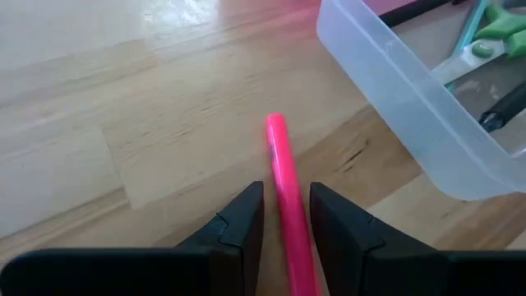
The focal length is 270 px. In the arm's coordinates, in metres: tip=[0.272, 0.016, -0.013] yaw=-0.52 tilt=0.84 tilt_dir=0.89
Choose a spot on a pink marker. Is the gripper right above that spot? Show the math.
Pink marker: at (283, 172)
Where the gripper would land: (289, 196)
Error right in the image ≈ -0.005 m
Error up in the image ≈ 0.006 m
Image right, in the arm's axes = (cos(yaw), sin(yaw)) = (cos(-0.52), sin(-0.52)) = (0.868, -0.497)
Image up, in the arm's axes = (-sin(yaw), cos(yaw)) = (0.497, 0.868)
Move = error right × image right + error up × image up = -0.005 × (0.868, -0.497) + 0.006 × (0.497, 0.868) = (-0.001, 0.008) m
Target = tip + move = (0.272, 0.016) + (-0.001, 0.008) = (0.271, 0.024) m
Distance to move = √((-0.001)² + 0.008²) = 0.008 m
Lined up (within 0.02 m)? 0.008 < 0.02, so yes
